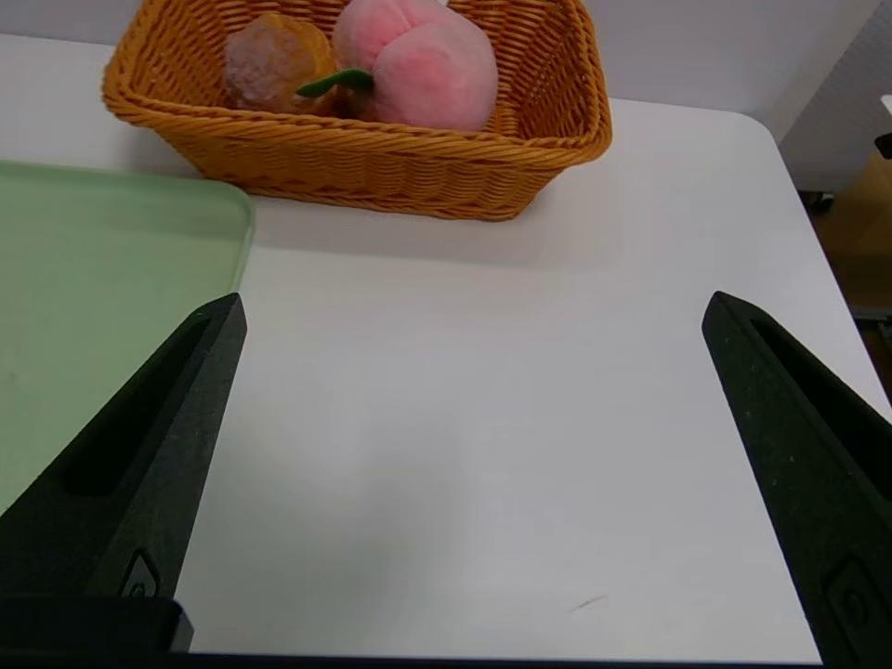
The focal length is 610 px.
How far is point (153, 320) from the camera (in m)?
0.35
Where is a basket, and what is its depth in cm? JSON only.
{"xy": [314, 159], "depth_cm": 37.1}
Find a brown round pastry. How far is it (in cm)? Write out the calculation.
Position in the image: (281, 57)
Edge pixels: (226, 60), (337, 65)
Size in the image = √((337 - 226)² + (65 - 60)²) = 111 px
Physical size ≈ 7.0 cm
Depth = focal length · physical size / size in the image = 610 · 7.0 / 111 = 38.5 cm
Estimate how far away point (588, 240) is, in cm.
43.2
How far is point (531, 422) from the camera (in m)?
0.34
